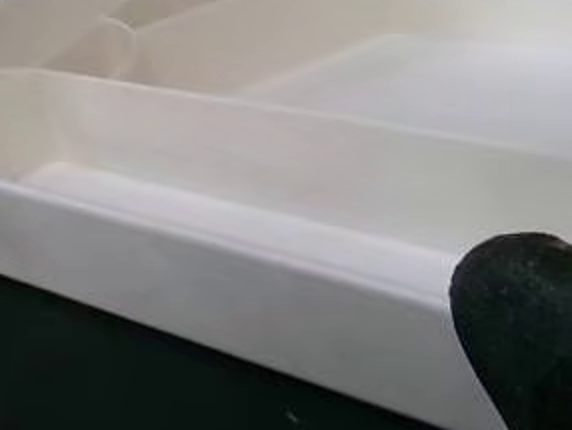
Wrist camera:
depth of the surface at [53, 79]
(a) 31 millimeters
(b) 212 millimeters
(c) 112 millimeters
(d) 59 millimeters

b

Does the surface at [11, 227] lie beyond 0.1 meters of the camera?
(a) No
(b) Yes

b

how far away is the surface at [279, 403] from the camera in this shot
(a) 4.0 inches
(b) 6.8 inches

b

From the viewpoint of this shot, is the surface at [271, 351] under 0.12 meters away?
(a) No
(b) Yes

a

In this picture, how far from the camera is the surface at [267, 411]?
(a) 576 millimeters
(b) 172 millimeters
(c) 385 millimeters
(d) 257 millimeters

b

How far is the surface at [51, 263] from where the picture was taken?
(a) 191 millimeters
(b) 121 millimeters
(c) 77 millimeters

a

